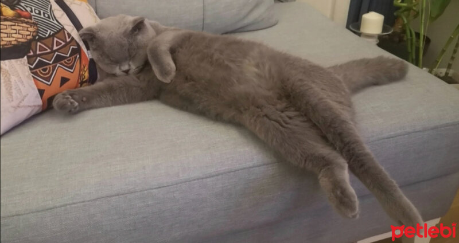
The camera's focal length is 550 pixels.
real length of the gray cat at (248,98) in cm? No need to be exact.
64
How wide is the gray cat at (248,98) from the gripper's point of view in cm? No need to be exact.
21
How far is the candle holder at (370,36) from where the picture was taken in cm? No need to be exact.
143
